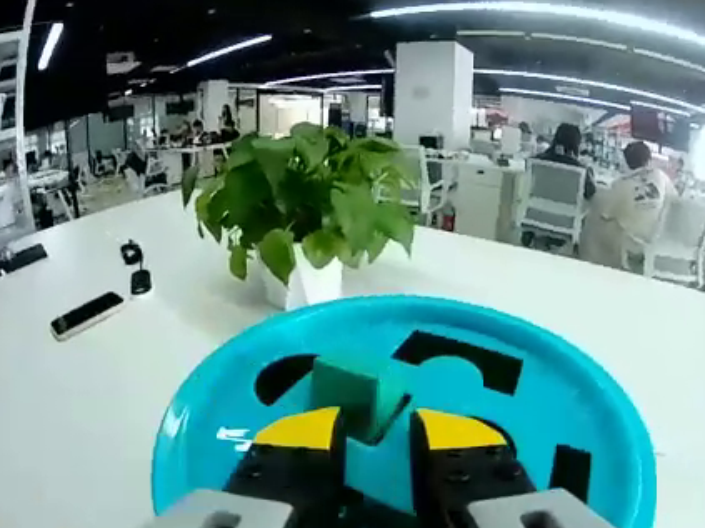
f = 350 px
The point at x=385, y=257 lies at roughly 31.7 inches from the camera.
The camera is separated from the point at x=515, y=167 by 103.8 inches.
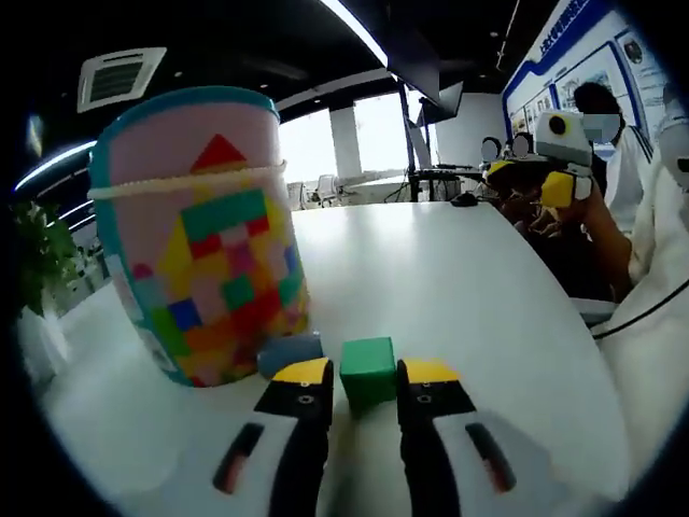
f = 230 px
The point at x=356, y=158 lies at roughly 179.8 inches from the camera.
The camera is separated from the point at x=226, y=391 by 4.9 inches.
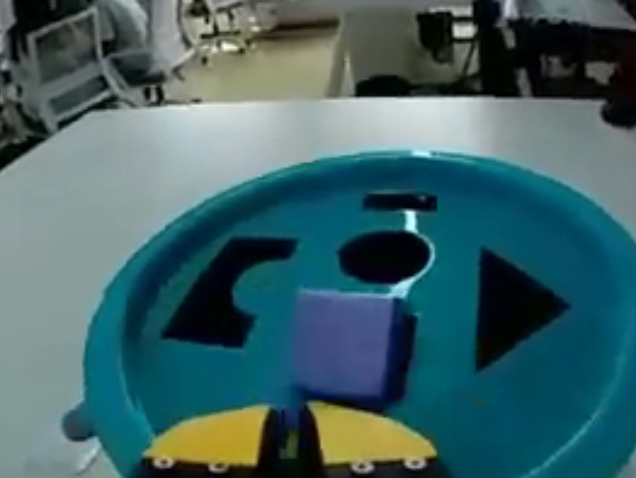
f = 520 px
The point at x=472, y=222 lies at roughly 8.1 inches from the camera.
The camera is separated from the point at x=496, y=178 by 8.4 inches.
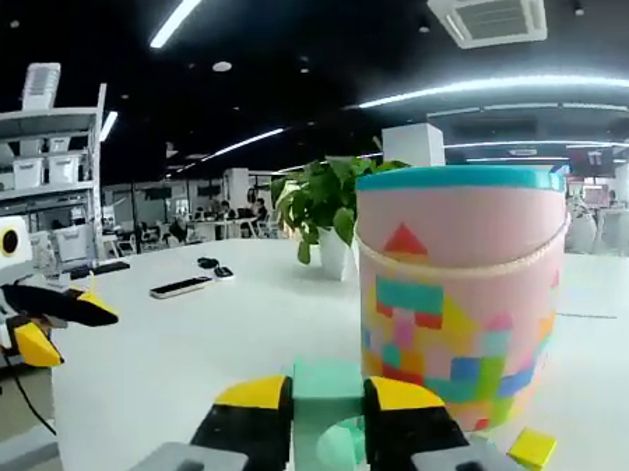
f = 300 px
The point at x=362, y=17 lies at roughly 84.0 inches from the camera.
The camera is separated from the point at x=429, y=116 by 187.8 inches.
